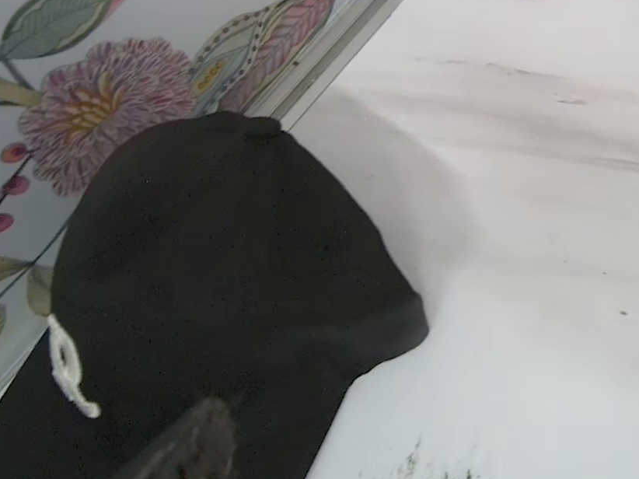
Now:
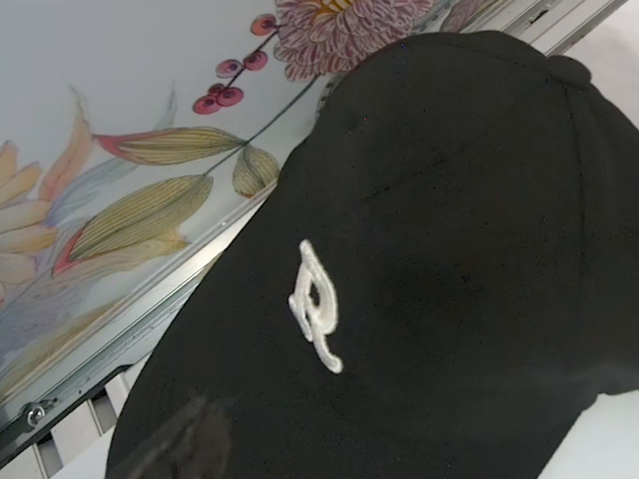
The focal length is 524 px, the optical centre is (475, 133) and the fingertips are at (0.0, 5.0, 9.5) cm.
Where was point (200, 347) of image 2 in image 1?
out of view
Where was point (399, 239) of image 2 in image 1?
[114, 285]
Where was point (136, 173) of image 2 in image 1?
out of view
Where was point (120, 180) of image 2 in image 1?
out of view
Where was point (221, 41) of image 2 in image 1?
out of view
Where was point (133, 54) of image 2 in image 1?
out of view
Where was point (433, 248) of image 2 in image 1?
[141, 282]
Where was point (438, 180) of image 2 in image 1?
[143, 231]
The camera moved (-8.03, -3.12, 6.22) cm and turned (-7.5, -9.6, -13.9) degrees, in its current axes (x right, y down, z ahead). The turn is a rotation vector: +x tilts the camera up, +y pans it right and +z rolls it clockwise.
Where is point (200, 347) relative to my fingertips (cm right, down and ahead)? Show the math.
Match in image 1: out of view, so can't triangulate
Estimated depth: about 20.6 cm
Right of the camera: about -10.8 cm
Down from the camera: about 7.9 cm
From the fingertips = (right, down, depth) - fingertips = (-10.8, 7.9, 20.6) - (0.0, 5.0, 9.5) = (-10.8, 2.9, 11.1) cm
Between the fingers? no
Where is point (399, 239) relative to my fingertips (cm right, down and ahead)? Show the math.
Match in image 1: (114, 285)
Lens distortion: small
Without the rotation = (114, 285) rotated by (7.5, 9.6, 13.9) degrees = (221, 132)
Parallax in x = 221 - 399 = -178 px
Pixels from centre = 221 - 475 = -254 px
Depth = (focal length * move right - pixels from centre * move ahead) / parallax = (524 * (-8.03) - (-254) * 6.22) / (-178) = (-4207.72 - (-1579.88)) / (-178) = -2627.84 / (-178) = 14.8 cm
Right of the camera: about -2.2 cm
Down from the camera: about 2.8 cm
From the fingertips = (right, down, depth) - fingertips = (-2.2, 2.8, 14.8) - (0.0, 5.0, 9.5) = (-2.2, -2.2, 5.3) cm
Between the fingers? no
